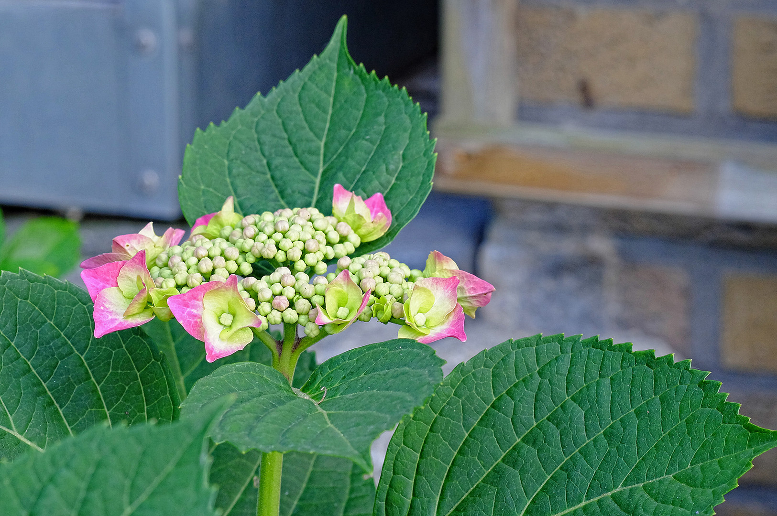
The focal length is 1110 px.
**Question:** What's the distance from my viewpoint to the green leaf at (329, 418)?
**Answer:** about 329 millimeters

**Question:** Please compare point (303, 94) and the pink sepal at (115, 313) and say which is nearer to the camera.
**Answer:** the pink sepal at (115, 313)

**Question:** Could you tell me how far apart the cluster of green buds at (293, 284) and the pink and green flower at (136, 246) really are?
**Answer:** about 60 millimeters

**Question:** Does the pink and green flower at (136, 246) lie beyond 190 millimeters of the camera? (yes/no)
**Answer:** yes

